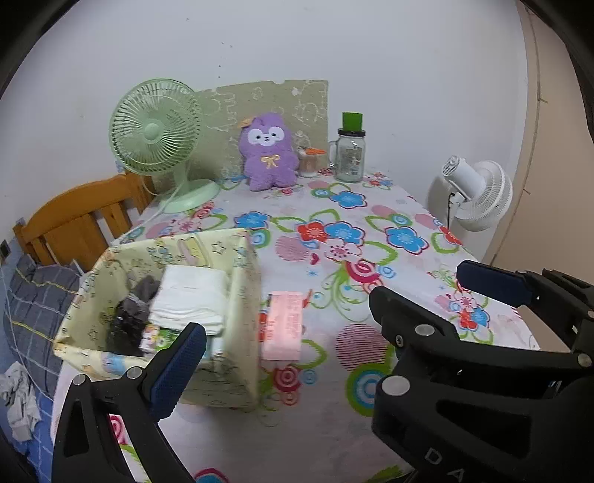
<question>Which of the white fan at pixel [481, 200] or the green desk fan at pixel [155, 121] has the larger y coordinate if y increases upward in the image?</question>
<answer>the green desk fan</answer>
<question>A curtain drawn across the picture starting from the left side would cover which first, the purple plush toy or the white fan at pixel [481, 200]?</question>
<answer>the purple plush toy</answer>
<question>Looking at the front of a transparency of this image, is the white fan at pixel [481, 200] on the right or left of the purple plush toy?</question>
<answer>right</answer>
<question>Tap the pink packet at pixel [281, 344] on its left side, camera view. Does the pink packet at pixel [281, 344] end up closer or farther, relative to the green desk fan at pixel [155, 121]?</question>
<answer>farther</answer>
<question>Which word should go in the gap of 'in real life, the purple plush toy is ___ than the pink packet at pixel [281, 344]', smaller or bigger?</question>
<answer>bigger</answer>
<question>Trimming the picture strip by strip from its bottom, does the pink packet at pixel [281, 344] survive longer than the white fan at pixel [481, 200]?</question>
<answer>no</answer>
